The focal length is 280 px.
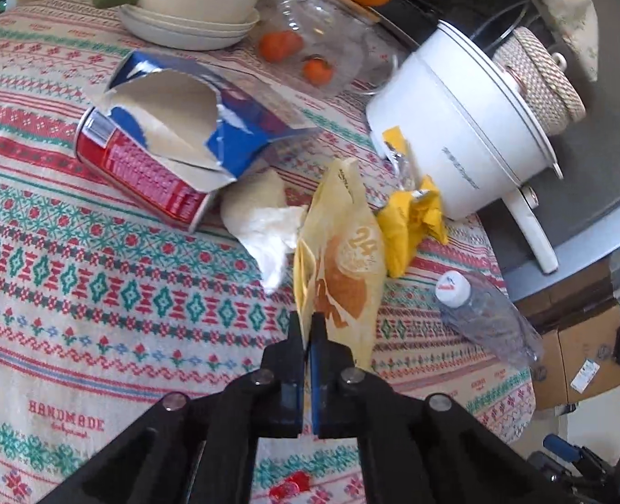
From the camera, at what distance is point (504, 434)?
226 millimetres

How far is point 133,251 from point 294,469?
147 millimetres

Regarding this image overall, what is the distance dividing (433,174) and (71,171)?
0.319 meters

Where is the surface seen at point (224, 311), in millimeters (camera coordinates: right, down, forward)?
(-46, 32, 143)

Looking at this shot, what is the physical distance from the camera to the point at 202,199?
0.119 meters

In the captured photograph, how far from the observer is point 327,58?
0.285 metres

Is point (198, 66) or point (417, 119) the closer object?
point (198, 66)

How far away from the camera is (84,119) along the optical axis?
93 millimetres

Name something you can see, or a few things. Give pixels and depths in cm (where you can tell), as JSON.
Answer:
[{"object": "yellow bread wrapper", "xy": [346, 263], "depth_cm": 15.6}, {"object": "glass jar", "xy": [315, 44]}, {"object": "torn blue box", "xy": [209, 113], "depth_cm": 9.5}, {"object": "red can", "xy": [135, 168], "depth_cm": 10.7}, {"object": "white tissue", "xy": [259, 222], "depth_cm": 14.5}, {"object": "patterned tablecloth", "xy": [89, 283], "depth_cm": 10.6}]

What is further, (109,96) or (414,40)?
(414,40)

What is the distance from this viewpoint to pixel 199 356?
0.410 ft

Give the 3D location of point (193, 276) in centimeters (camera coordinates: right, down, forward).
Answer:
(-6.2, 1.3, 14.1)

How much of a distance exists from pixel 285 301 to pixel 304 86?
0.261 m

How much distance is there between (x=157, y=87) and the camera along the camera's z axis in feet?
0.296

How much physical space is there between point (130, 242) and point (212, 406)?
0.100 meters

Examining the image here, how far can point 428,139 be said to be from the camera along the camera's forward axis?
25.7cm

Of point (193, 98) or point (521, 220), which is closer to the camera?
point (193, 98)

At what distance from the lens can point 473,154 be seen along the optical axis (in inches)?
9.39
